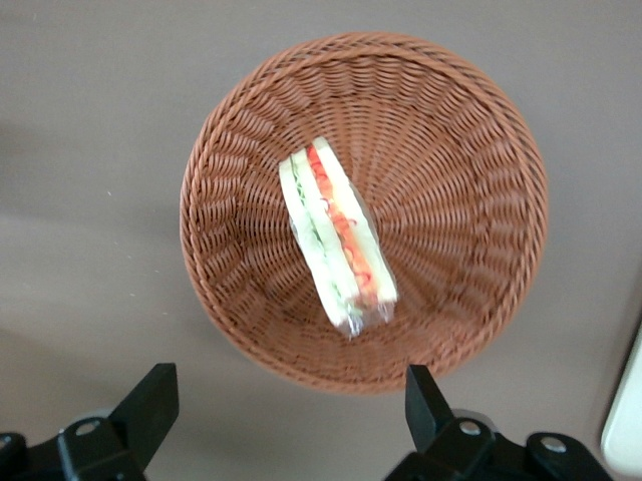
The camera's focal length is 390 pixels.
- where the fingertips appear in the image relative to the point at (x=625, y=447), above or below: Above.
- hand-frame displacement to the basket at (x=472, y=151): Right: 140 millimeters, up: 103 millimeters, forward: 185 millimeters.
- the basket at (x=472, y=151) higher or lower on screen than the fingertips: Higher.
